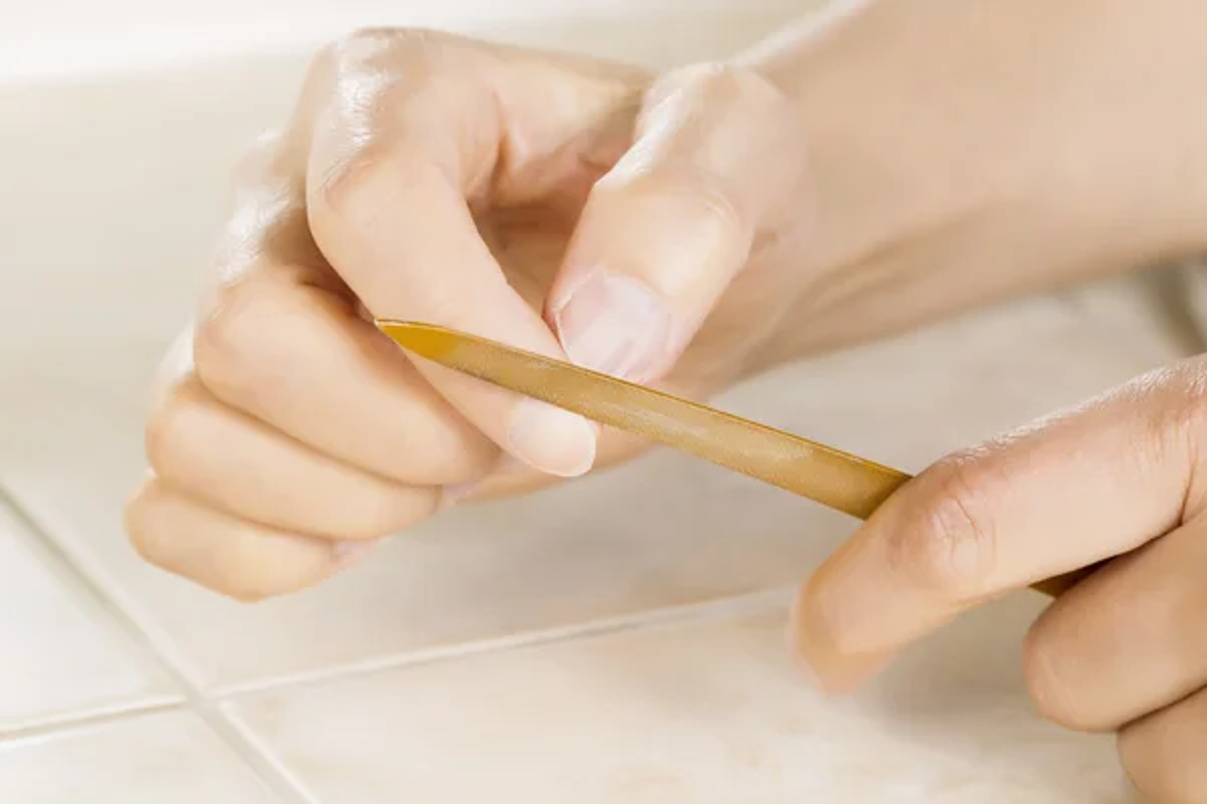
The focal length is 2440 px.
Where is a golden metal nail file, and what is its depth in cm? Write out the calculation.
Pixel: (672, 423)
Endpoints: (383, 320), (1077, 579)
Size in pixels = √((1077 - 383)² + (579 - 320)²) = 741 px
Physical size ≈ 11.5 cm
Depth = focal length × physical size / size in pixels = 2440 × 11.5 / 741 = 37.9 cm
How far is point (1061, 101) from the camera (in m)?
0.534
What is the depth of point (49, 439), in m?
0.493
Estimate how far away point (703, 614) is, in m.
0.445
